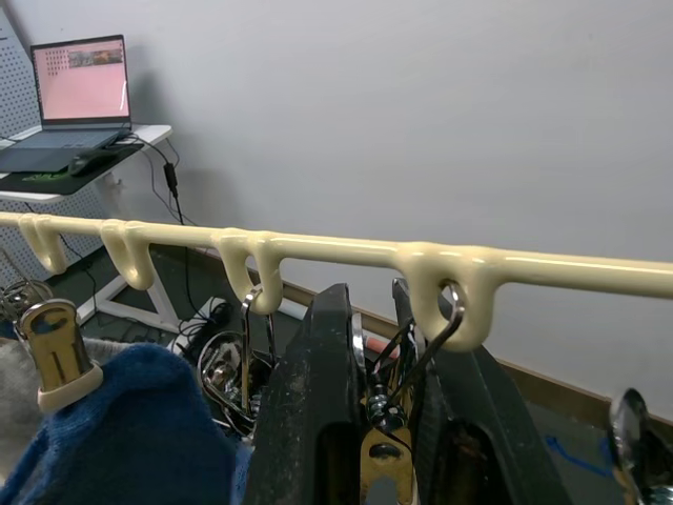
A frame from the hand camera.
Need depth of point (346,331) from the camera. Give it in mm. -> 76 mm.
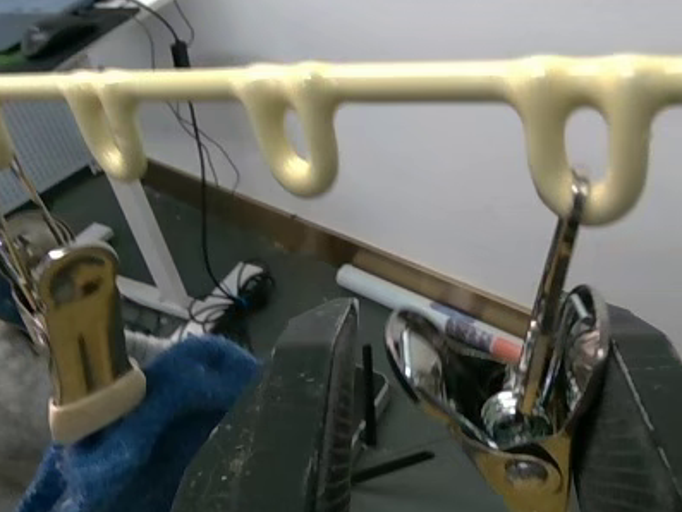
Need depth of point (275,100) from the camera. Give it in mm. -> 95 mm.
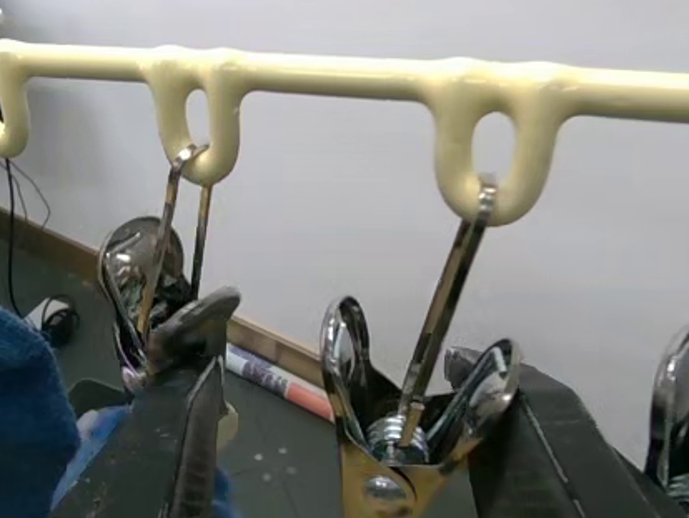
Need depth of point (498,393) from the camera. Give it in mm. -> 80 mm.
